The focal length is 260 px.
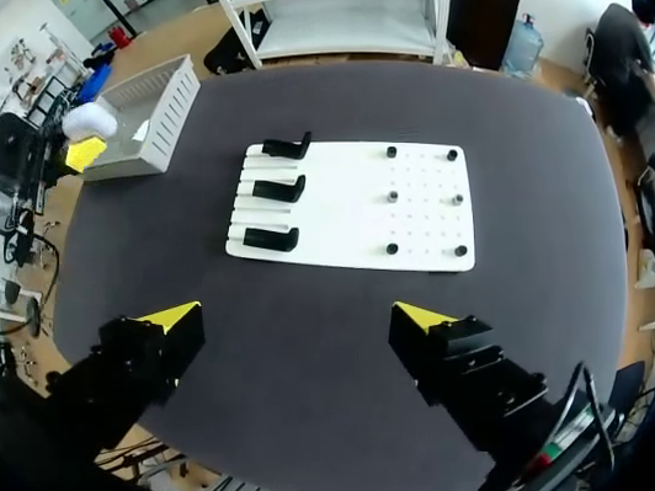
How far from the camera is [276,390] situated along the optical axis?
0.267m

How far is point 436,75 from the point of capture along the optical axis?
332 mm

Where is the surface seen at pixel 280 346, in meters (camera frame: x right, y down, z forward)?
(-0.052, 0.116, 0.279)

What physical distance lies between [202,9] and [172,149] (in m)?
3.409

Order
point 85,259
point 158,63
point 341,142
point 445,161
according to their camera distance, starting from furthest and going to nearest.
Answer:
1. point 158,63
2. point 85,259
3. point 341,142
4. point 445,161

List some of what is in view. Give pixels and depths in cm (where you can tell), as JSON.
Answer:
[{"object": "box", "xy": [155, 101]}, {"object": "case", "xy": [88, 119]}, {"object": "board", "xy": [352, 227], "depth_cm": 29.3}]

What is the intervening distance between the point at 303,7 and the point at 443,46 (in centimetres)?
102.3

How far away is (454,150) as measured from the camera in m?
0.284

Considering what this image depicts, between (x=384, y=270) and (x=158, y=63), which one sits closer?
(x=384, y=270)

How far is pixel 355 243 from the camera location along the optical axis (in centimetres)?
28.8

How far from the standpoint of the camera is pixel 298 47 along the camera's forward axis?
1.194m

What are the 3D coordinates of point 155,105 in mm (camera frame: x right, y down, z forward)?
(-382, -307, 426)

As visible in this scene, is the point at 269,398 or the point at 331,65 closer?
the point at 269,398

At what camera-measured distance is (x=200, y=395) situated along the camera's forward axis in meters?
0.275

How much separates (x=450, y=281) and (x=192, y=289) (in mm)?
317

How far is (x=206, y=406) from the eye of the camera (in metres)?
0.271

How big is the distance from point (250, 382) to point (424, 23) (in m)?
1.899

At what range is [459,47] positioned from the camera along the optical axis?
1.085 meters
